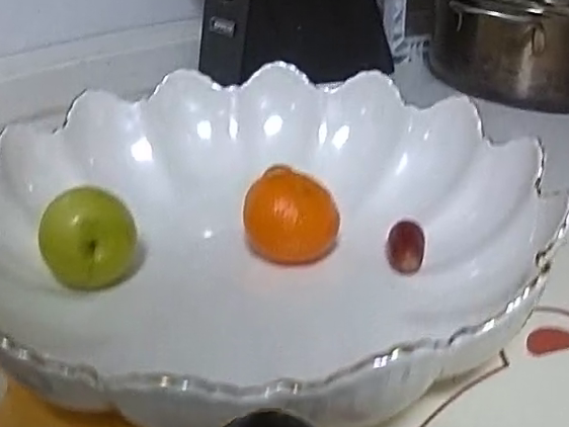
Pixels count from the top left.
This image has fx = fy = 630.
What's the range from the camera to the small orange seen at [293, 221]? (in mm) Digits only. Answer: 294
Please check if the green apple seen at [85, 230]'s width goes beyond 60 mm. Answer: no
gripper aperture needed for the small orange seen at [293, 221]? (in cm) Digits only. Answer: 4.9
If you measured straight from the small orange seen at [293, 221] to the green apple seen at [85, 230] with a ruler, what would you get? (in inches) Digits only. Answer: 3.8
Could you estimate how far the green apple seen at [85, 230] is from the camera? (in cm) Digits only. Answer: 27.8
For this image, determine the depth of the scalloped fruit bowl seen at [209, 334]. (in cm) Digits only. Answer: 27.7
